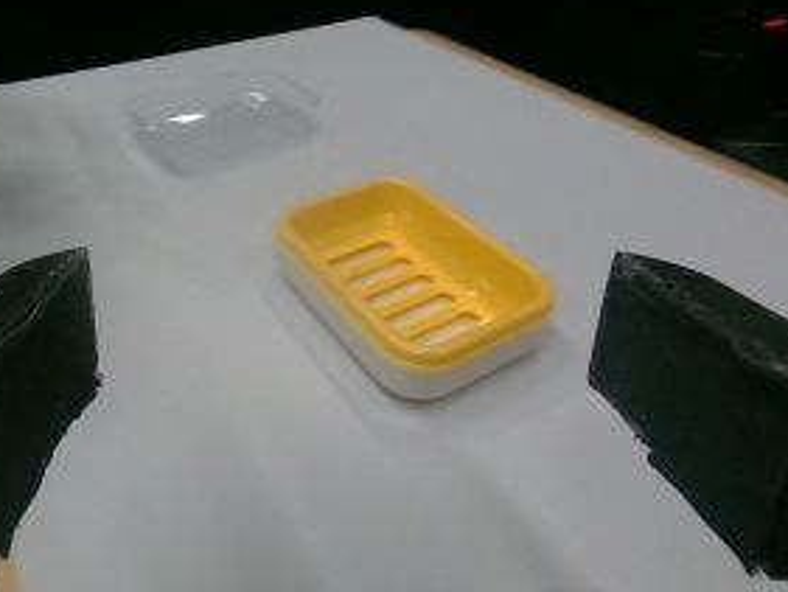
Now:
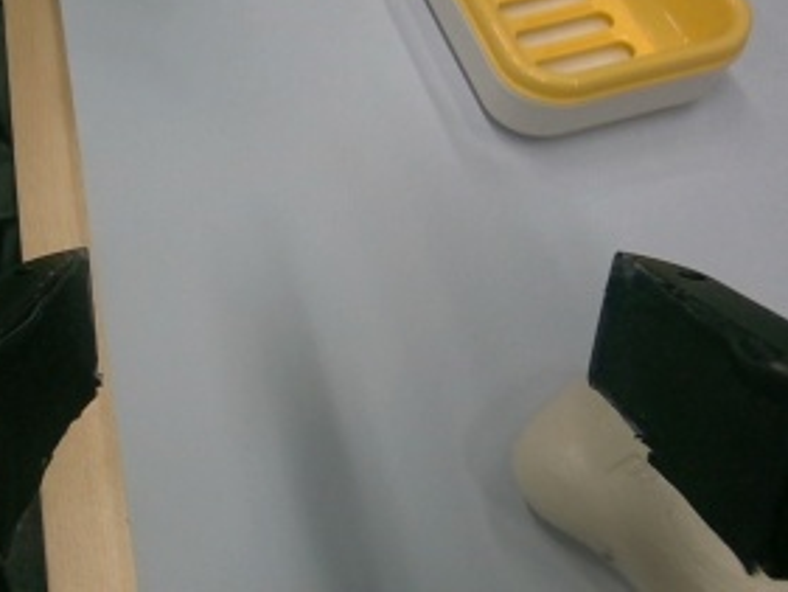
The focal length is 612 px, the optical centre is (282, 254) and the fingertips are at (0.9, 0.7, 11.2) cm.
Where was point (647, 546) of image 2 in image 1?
out of view
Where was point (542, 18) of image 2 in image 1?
[401, 303]
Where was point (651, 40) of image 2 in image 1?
[489, 308]
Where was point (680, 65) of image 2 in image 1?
[517, 323]
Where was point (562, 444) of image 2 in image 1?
out of view
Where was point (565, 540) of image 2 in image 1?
out of view
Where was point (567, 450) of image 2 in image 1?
out of view
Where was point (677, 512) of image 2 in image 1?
out of view
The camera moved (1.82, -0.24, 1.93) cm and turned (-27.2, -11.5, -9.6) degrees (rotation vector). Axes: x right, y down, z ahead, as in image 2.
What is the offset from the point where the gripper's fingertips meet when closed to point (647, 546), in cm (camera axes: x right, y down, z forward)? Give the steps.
Match in image 1: out of view, so can't triangulate
Depth ≈ 15.0 cm
Right of the camera ≈ 9.1 cm
Down from the camera ≈ 7.2 cm
From the fingertips = (right, down, depth) - fingertips = (9.1, 7.2, 15.0) - (0.9, 0.7, 11.2) = (8.2, 6.5, 3.8) cm
Would closing now pinch that exact spot? no
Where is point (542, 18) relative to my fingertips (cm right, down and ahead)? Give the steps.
Match in image 1: (401, 303)
Lens distortion: small, but there's too little parallax to triangulate reliably
Depth ≈ 25.1 cm
Right of the camera ≈ 10.8 cm
Down from the camera ≈ -9.8 cm
From the fingertips = (right, down, depth) - fingertips = (10.8, -9.8, 25.1) - (0.9, 0.7, 11.2) = (9.9, -10.5, 13.9) cm
Would closing now pinch that exact spot? no
